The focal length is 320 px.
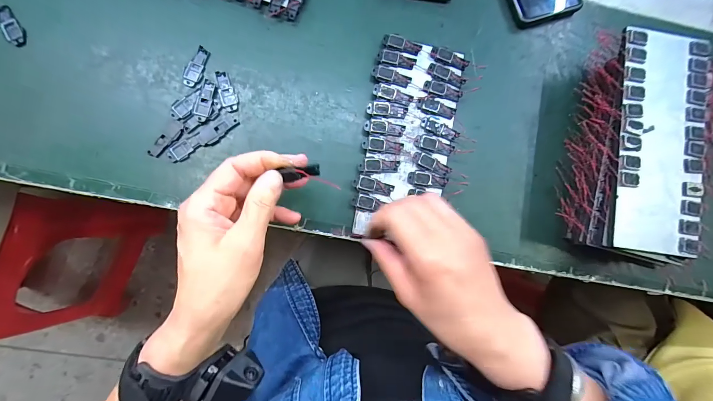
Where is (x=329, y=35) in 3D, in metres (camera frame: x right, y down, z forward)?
(-0.028, -0.170, 0.326)

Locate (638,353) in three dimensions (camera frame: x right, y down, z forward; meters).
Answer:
(0.459, 0.250, 0.514)

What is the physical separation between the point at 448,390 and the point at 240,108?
30.8 cm

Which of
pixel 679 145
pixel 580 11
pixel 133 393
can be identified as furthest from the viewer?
pixel 580 11

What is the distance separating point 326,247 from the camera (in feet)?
1.535

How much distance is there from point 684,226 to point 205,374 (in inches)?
16.37

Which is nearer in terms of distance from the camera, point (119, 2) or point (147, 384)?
point (147, 384)

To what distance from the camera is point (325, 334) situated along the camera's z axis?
38.7 centimetres

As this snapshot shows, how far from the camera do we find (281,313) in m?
0.397

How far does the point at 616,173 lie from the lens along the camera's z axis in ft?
0.911

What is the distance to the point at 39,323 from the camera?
714 mm

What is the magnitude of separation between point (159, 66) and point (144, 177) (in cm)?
10.7

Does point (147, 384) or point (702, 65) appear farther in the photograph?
point (702, 65)

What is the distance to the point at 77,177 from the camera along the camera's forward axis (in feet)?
0.946

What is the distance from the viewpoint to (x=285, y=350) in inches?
14.36

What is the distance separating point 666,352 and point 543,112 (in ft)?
1.441

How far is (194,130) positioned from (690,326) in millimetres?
766

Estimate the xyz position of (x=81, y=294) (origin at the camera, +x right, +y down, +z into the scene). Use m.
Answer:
(-0.793, 0.271, 0.912)

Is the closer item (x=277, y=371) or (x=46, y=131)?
(x=46, y=131)

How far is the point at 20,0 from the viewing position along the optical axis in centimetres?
29.2

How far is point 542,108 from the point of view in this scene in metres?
0.336

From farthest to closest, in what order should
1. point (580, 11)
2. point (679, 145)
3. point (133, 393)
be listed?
point (580, 11) → point (679, 145) → point (133, 393)

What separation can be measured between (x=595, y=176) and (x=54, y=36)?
51.9 centimetres
